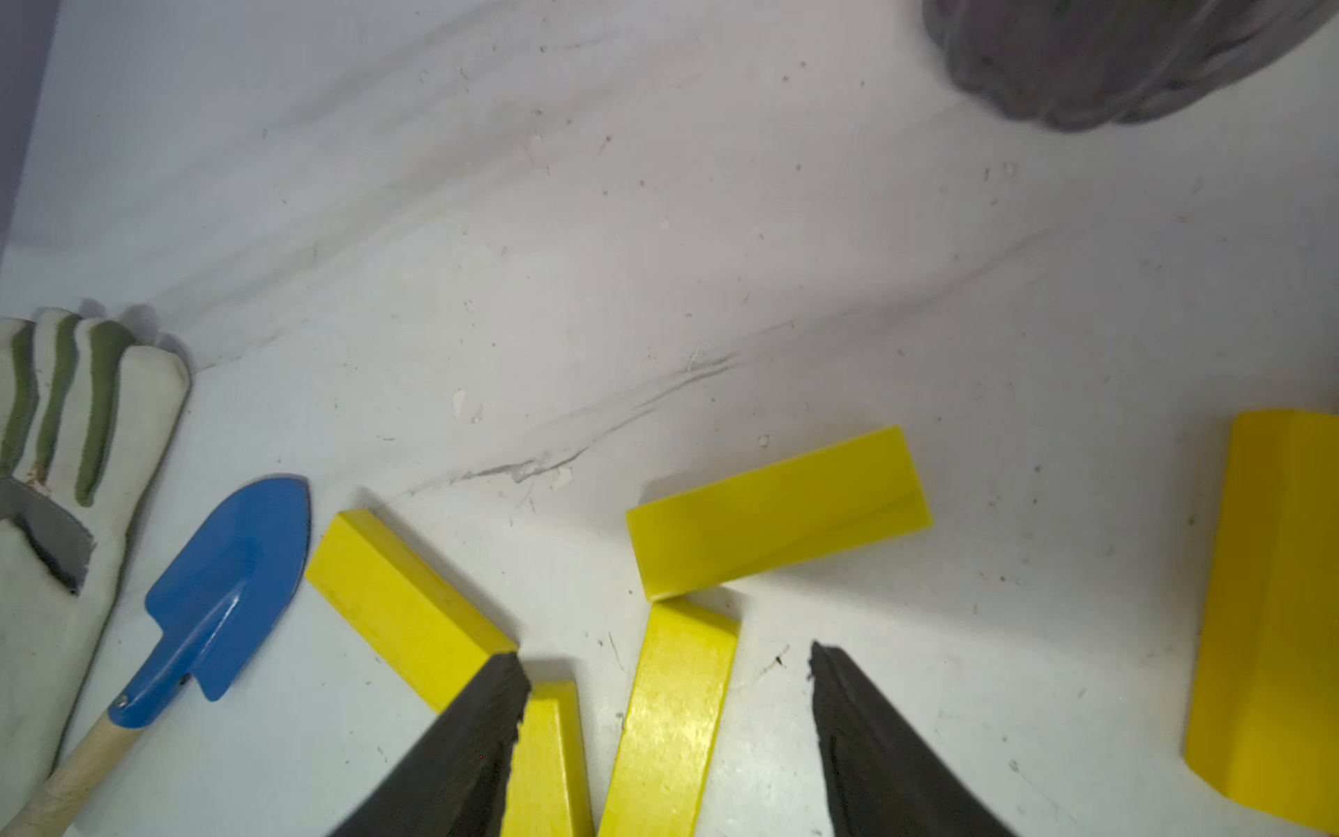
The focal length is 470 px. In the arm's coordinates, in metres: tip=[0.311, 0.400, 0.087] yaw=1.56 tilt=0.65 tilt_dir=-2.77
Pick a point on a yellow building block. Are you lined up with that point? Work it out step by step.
Yellow building block: at (839, 498)
Where the gripper would land, going straight down: (720, 596)
Gap right in the image: about 0.040 m
Gap up in the image: about 0.032 m
Image right, in the arm's axes = (cos(yaw), sin(yaw)) = (cos(1.56), sin(1.56)) = (0.011, 1.000)
Image up, in the arm's axes = (-sin(yaw), cos(yaw)) = (-1.000, 0.011)
Move = gap right * image right + gap up * image up = 0.040 * (0.011, 1.000) + 0.032 * (-1.000, 0.011) = (-0.032, 0.040) m
Target = tip + move = (0.311, 0.400) + (-0.032, 0.040) = (0.279, 0.440) m
Length of the move = sqrt((-0.032)^2 + 0.040^2) = 0.051 m
Lined up (within 0.02 m)? 0.051 >= 0.02, so no
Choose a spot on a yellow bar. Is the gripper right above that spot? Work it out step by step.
Yellow bar: at (546, 789)
Where the gripper would land, going straight down: (720, 596)
Gap right in the image: about -0.057 m
Gap up in the image: about -0.060 m
Image right, in the arm's axes = (cos(yaw), sin(yaw)) = (cos(1.56), sin(1.56)) = (0.011, 1.000)
Image up, in the arm's axes = (-sin(yaw), cos(yaw)) = (-1.000, 0.011)
Move = gap right * image right + gap up * image up = -0.057 * (0.011, 1.000) + (-0.060) * (-1.000, 0.011) = (0.059, -0.058) m
Target = tip + move = (0.311, 0.400) + (0.059, -0.058) = (0.370, 0.342) m
Length of the move = sqrt(0.059^2 + (-0.058)^2) = 0.083 m
Lined up (within 0.02 m)? 0.083 >= 0.02, so no
